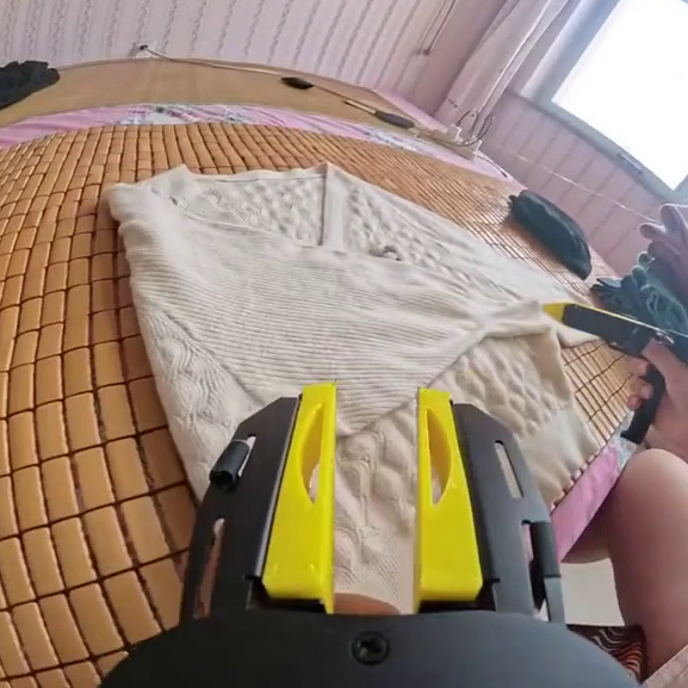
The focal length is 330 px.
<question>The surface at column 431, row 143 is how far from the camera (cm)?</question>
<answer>116.5 centimetres</answer>
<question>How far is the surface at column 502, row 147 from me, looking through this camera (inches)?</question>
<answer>71.5 inches</answer>
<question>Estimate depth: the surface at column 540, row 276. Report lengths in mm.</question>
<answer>651 millimetres</answer>
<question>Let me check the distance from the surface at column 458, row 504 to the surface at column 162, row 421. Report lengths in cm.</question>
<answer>22.5 centimetres</answer>
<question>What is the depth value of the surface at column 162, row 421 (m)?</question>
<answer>0.227 metres</answer>
